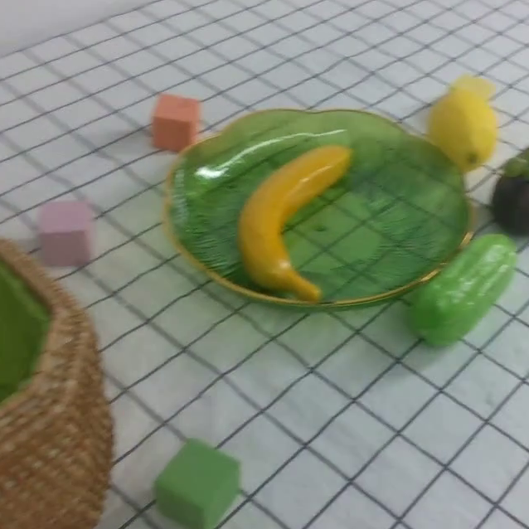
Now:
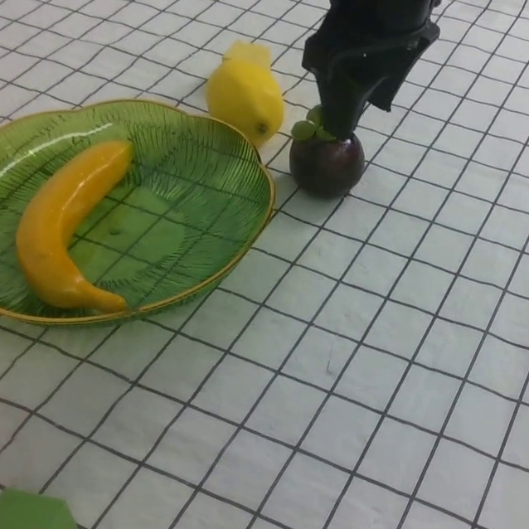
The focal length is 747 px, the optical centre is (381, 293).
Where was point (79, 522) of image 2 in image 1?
[241, 486]
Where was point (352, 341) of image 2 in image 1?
[516, 377]
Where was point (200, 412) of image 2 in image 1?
[364, 411]
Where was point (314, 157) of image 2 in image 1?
[517, 194]
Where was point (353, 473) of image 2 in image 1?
[496, 505]
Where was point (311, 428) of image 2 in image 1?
[463, 451]
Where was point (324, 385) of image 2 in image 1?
[482, 414]
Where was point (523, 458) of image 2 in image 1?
out of view
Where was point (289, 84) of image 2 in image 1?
[503, 121]
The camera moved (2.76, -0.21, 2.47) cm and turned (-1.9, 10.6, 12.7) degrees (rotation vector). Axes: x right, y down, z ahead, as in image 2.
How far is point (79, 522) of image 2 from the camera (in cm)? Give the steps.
Same point in image 1: (241, 486)
Lens distortion: small
With the camera's turn undone = (241, 486) rotated by (1.9, -10.6, -12.7) degrees = (140, 511)
Shift in x = 140 − 79 = 61 px
Pixels from centre = 140 − 381 = -241 px
Depth = (focal length × move right − pixels from centre × move ahead) ÷ shift = (747 × 2.76 − (-241) × 2.47) ÷ 61 = (2061.72 − (-595.27)) ÷ 61 = 2656.99 ÷ 61 = 43.6 cm
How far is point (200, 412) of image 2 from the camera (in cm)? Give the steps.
Same point in image 1: (364, 411)
Lens distortion: small
With the camera's turn undone = (364, 411) rotated by (1.9, -10.6, -12.7) degrees = (249, 404)
Shift in x = 249 − 200 = 49 px
Pixels from centre = 249 − 381 = -132 px
Depth = (focal length × move right − pixels from centre × move ahead) ÷ shift = (747 × 2.76 − (-132) × 2.47) ÷ 49 = (2061.72 − (-326.04)) ÷ 49 = 2387.76 ÷ 49 = 48.7 cm
